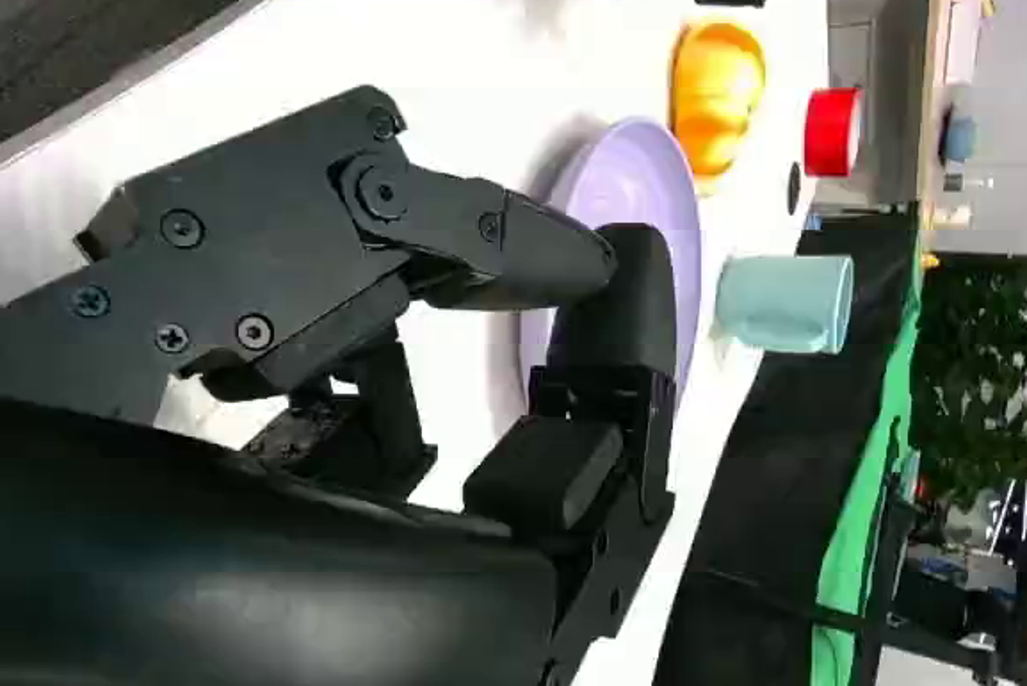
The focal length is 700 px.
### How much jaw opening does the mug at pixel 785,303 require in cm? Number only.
7.7

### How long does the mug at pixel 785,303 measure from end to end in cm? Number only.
11.1

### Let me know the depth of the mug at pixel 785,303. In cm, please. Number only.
53.8

